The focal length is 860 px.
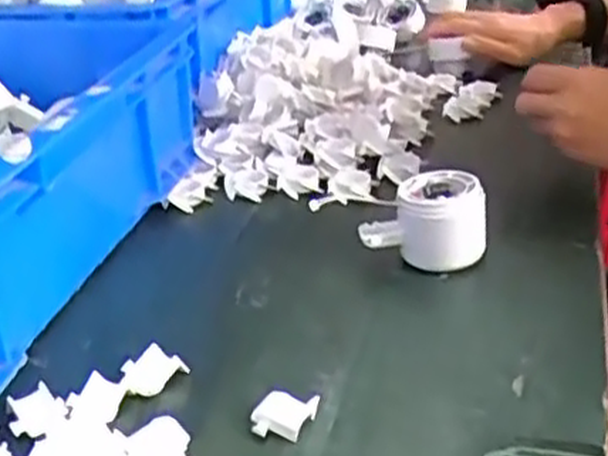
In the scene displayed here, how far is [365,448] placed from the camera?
431mm

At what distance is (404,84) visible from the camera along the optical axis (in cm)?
81.3

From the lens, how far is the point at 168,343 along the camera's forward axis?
523 millimetres

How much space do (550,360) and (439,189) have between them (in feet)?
0.473

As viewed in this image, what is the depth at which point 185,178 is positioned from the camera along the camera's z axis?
70.3cm

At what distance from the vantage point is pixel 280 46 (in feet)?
2.841

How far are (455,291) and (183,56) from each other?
0.308 m

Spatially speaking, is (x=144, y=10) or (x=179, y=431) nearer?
(x=179, y=431)

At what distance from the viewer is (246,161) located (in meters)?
0.724

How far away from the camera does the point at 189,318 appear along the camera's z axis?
54.6 cm

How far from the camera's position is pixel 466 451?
16.71 inches

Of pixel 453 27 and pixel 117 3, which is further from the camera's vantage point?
pixel 453 27

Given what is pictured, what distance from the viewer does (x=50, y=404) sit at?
1.512 feet

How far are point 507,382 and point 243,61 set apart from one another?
47.2 centimetres

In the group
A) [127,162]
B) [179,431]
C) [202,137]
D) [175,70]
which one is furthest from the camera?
[202,137]

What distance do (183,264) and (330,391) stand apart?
0.181 metres

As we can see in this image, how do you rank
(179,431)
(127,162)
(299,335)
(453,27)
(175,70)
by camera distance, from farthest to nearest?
1. (453,27)
2. (175,70)
3. (127,162)
4. (299,335)
5. (179,431)

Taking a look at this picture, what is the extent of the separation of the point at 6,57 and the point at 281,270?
33.4 cm

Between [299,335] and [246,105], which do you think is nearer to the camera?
[299,335]

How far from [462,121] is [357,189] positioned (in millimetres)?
178

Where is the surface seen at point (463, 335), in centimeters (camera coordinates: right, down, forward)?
(9.5, 6.4, 50.5)

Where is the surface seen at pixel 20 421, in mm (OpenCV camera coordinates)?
(-151, 103, 452)

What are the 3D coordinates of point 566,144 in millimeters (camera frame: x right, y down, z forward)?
(204, -65, 667)
